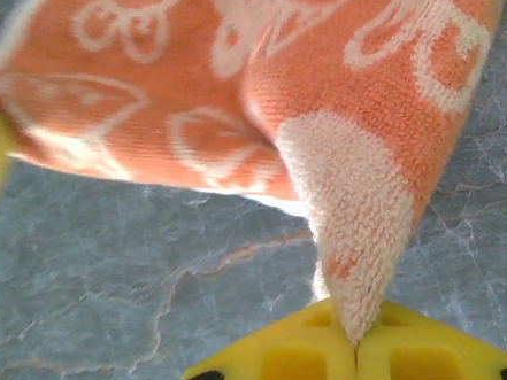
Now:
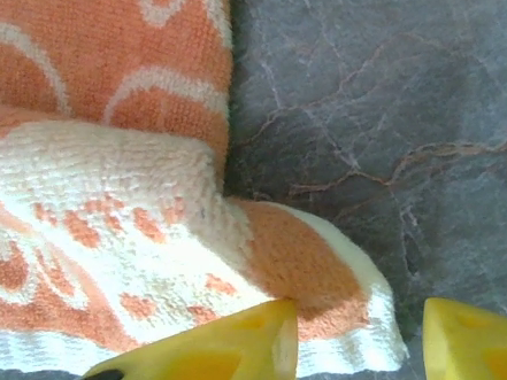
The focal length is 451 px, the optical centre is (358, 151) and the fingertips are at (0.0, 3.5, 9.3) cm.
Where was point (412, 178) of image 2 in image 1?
out of view
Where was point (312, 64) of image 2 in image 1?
[483, 112]
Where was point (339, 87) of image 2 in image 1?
[498, 128]
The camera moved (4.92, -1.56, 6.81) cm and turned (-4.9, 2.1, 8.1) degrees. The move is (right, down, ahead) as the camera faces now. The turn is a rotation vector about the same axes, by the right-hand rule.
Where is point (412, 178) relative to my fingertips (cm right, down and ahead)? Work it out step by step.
Match in image 1: out of view, so can't triangulate
Depth by eye ≈ 10.4 cm
Right of the camera = (x - centre x) · depth / focal length = (412 - 358) · 10.4 / 451 = 1.2 cm
Down from the camera = (y - centre y) · depth / focal length = (178 - 151) · 10.4 / 451 = 0.6 cm
Offset = (right, down, depth) - fingertips = (1.2, 0.6, 10.4) - (0.0, 3.5, 9.3) = (1.2, -2.9, 1.1) cm
Between the fingers? no
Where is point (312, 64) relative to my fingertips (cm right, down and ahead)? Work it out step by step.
Match in image 1: (483, 112)
Lens distortion: small
Without the rotation = (483, 112) rotated by (4.9, -2.1, -8.1) degrees = (457, 57)
Disparity in x = 457 - 312 = 145 px
Pixels from centre = 457 - 358 = 99 px
Depth = (focal length · move right - pixels from centre · move ahead) / disparity = (451 · 4.92 - 99 · 6.81) / 145 = (2218.92 - 674.19) / 145 = 1544.73 / 145 = 10.7 cm
Right of the camera = (x - centre x) · depth / focal length = (312 - 358) · 10.7 / 451 = -1.1 cm
Down from the camera = (y - centre y) · depth / focal length = (64 - 151) · 10.7 / 451 = -2.1 cm
Offset = (right, down, depth) - fingertips = (-1.1, -2.1, 10.7) - (0.0, 3.5, 9.3) = (-1.1, -5.6, 1.4) cm
Between the fingers? no
